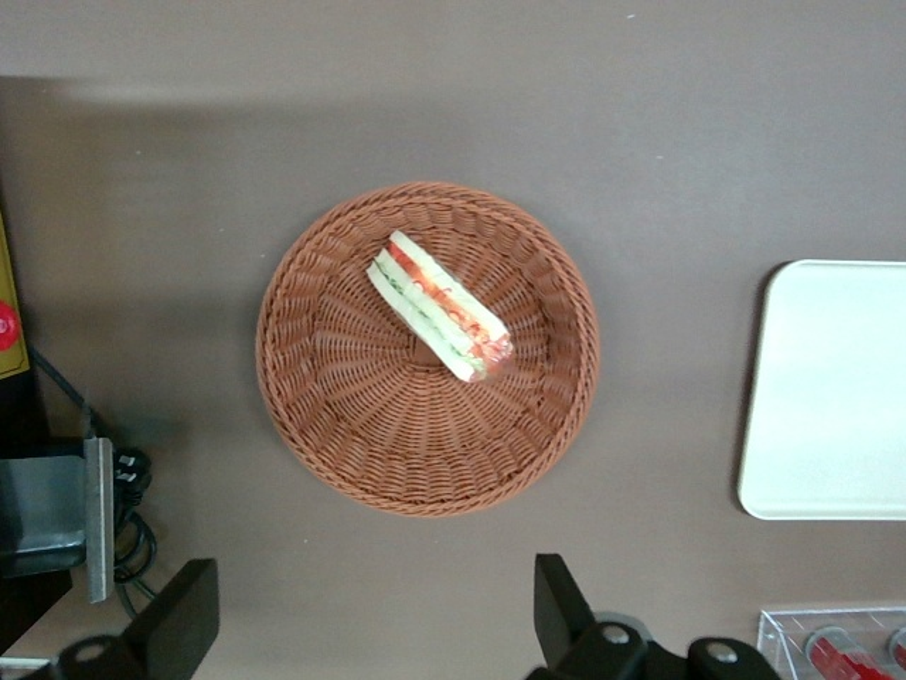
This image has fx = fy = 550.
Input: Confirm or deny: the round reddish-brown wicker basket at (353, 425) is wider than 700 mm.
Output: no
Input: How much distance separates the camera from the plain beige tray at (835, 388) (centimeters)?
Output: about 54.4 cm
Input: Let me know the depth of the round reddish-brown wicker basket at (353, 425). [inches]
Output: about 20.7 in
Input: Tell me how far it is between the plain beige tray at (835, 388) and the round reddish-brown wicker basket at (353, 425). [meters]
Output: about 0.479 m
